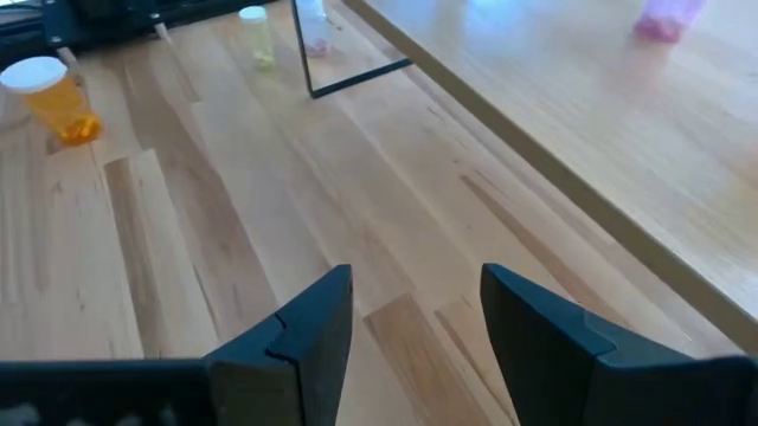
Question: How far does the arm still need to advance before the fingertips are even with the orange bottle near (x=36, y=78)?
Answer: Roughly 239 millimeters ahead of the tips.

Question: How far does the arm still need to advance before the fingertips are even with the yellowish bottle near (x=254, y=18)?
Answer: Roughly 338 millimeters ahead of the tips.

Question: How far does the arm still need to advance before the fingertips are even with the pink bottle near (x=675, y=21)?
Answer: Roughly 114 millimeters ahead of the tips.

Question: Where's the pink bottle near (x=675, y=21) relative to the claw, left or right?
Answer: Should be right.

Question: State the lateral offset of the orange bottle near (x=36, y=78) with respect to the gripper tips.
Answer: It's 301 millimeters to the left.

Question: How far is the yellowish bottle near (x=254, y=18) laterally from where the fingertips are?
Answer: Roughly 145 millimeters to the left.

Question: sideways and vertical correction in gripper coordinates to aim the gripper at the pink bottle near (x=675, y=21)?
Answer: The gripper should go 134 millimeters to the right and 79 millimeters up.

